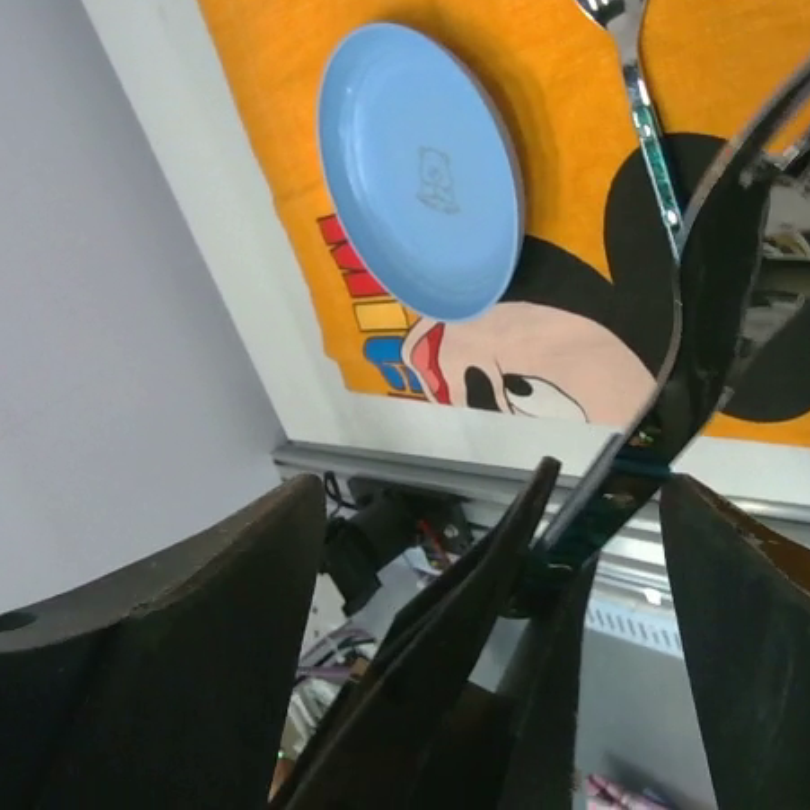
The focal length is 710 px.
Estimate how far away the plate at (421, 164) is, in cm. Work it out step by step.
Actual size ~ 19.4 cm
Edge pixels: (369, 26), (473, 317)
Size in pixels = sqrt((473 - 369)**2 + (317 - 26)**2) = 309 px
Distance from the camera = focal length * actual size / size in pixels = 710 * 19.4 / 309 = 44.6 cm
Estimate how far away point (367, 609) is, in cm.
95.3
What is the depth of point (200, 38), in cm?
61.6
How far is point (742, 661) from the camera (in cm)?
10.0
